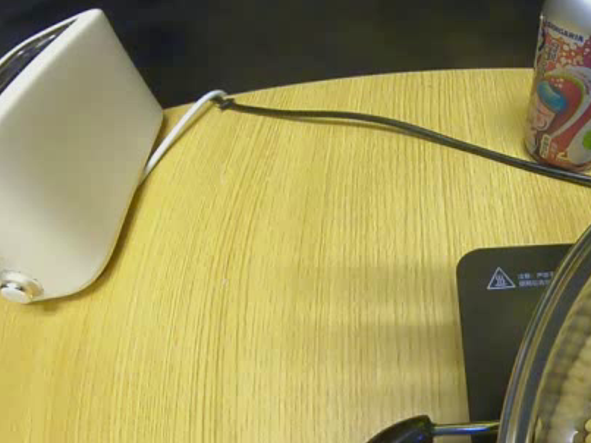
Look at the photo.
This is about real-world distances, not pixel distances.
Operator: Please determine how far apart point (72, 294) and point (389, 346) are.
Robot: Approx. 26.3 centimetres
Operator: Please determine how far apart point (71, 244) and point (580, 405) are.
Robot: Approx. 32.6 centimetres
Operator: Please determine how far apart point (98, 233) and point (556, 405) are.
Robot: Approx. 31.9 centimetres
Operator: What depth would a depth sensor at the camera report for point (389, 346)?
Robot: Approx. 24.7 centimetres
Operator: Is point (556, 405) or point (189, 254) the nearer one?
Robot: Point (556, 405)
